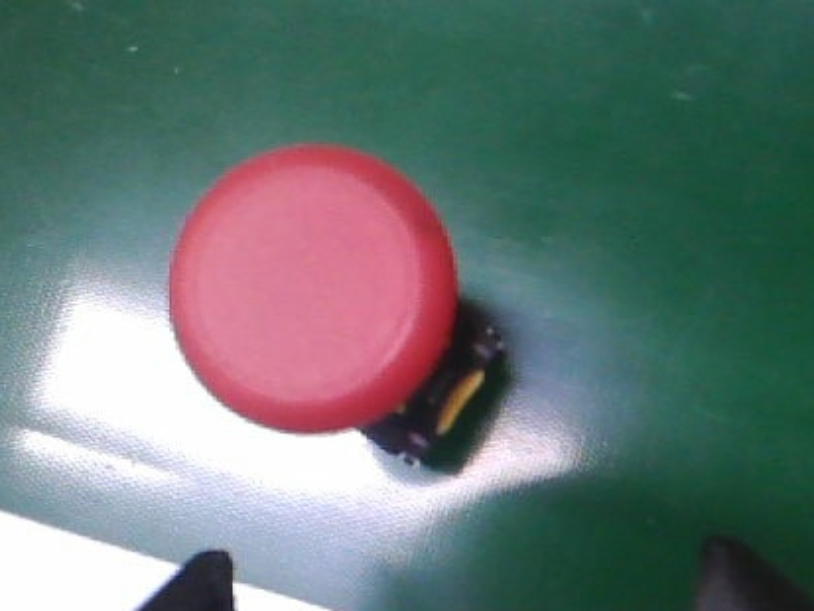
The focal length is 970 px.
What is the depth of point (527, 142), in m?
0.204
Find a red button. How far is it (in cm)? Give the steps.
Pixel: (314, 269)
Endpoints: (170, 287), (456, 287)
Size in pixels = 456 - 170 = 286 px
Actual size ≈ 3.6 cm
Depth = focal length · actual size / size in pixels = 970 · 3.6 / 286 = 12.2 cm
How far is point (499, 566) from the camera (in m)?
0.193
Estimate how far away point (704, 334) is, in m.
0.196
